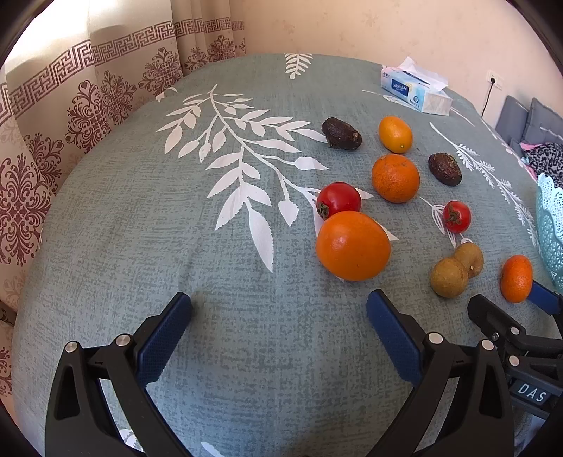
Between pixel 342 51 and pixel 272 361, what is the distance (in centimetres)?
121.7

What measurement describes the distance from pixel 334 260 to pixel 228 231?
0.072 m

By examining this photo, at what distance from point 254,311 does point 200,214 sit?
8.1 cm

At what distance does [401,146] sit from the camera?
181 millimetres

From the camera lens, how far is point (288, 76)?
33.2 cm

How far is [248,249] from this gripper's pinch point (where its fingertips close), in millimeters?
31

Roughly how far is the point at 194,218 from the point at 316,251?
0.292 ft

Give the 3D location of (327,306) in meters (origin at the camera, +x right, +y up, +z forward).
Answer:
(0.026, -0.040, 0.110)

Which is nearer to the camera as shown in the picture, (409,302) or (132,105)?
(409,302)

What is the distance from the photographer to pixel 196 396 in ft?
0.261

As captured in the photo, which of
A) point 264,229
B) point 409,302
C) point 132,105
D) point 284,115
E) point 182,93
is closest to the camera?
point 409,302

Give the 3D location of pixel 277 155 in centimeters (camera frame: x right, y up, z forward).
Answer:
(-0.1, 7.0, 18.8)

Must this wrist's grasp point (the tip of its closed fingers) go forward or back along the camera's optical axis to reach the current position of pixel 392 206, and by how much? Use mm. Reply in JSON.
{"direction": "forward", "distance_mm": 23}

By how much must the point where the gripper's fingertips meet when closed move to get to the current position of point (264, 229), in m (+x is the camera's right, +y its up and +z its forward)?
(-0.009, 0.037, 0.011)

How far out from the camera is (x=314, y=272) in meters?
0.122

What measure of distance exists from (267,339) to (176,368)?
2.07 inches

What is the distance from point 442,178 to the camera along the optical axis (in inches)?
6.56

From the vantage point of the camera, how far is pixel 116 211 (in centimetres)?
14.7

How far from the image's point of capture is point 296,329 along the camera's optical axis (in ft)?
0.338

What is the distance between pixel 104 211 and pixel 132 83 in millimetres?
408

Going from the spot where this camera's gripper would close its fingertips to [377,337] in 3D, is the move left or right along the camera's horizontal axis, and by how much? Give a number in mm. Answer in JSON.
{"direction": "right", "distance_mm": 53}

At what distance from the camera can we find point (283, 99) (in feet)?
0.863

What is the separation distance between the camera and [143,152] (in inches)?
7.60

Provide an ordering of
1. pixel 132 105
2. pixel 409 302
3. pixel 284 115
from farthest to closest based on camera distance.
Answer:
pixel 132 105 → pixel 284 115 → pixel 409 302

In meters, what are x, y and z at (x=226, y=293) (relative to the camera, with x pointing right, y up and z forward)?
(-0.029, -0.034, 0.115)

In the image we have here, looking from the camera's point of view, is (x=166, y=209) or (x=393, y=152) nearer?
(x=166, y=209)

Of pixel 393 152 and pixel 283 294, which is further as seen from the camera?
pixel 393 152
